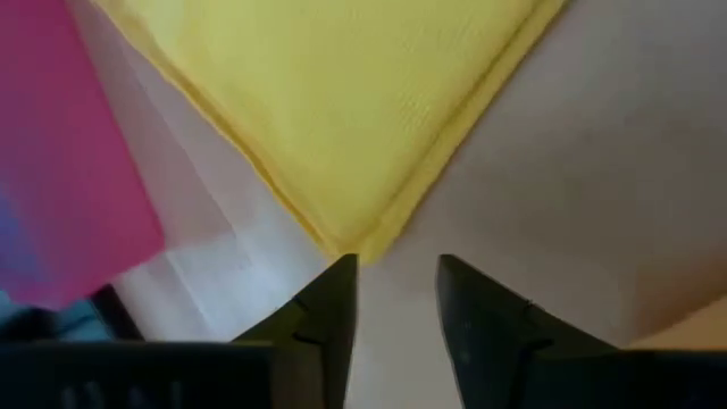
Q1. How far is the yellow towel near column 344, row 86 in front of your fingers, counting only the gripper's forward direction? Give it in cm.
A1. 4.0 centimeters.

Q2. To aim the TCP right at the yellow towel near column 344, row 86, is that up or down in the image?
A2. Up.

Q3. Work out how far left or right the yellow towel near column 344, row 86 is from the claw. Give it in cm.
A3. Left: 1.8 centimeters.

